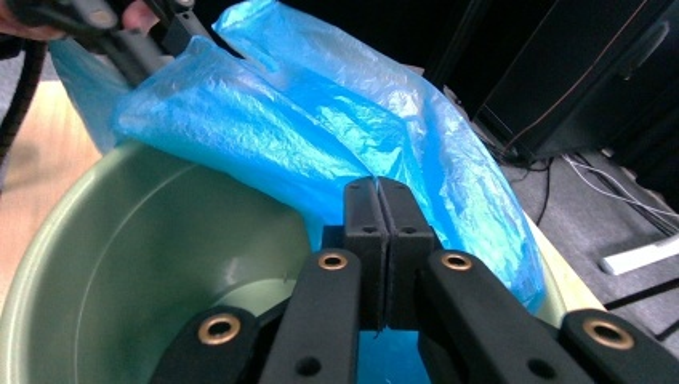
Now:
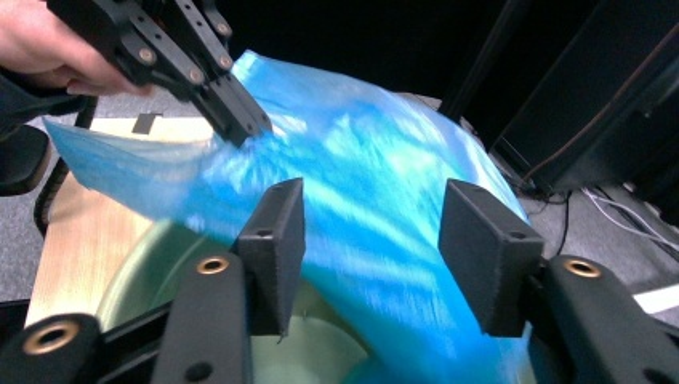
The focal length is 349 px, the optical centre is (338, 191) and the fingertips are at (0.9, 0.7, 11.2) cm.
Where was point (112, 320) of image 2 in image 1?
[46, 262]
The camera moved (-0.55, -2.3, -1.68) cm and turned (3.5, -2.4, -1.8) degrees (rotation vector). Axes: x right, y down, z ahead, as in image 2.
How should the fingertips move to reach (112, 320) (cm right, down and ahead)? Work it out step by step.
Same point in image 1: (46, 262)
Lens distortion: small
With the camera's turn undone = (46, 262) rotated by (-3.5, 2.4, 1.8) degrees = (64, 273)
Disparity in x = 64 - 112 = -48 px
Pixels from centre = 64 - 338 = -274 px
Depth = (focal length * move right - pixels from centre * move ahead) / disparity = (349 * (-0.55) - (-274) * (-1.68)) / (-48) = (-191.95 - 460.32) / (-48) = -652.27 / (-48) = 13.6 cm
Right of the camera = (x - centre x) * depth / focal length = (112 - 338) * 13.6 / 349 = -8.8 cm
Down from the camera = (y - centre y) * depth / focal length = (320 - 191) * 13.6 / 349 = 5.0 cm
From the fingertips = (right, down, depth) - fingertips = (-8.8, 5.0, 13.6) - (0.9, 0.7, 11.2) = (-9.7, 4.3, 2.4) cm
If I closed now, would that point be between the fingertips? no
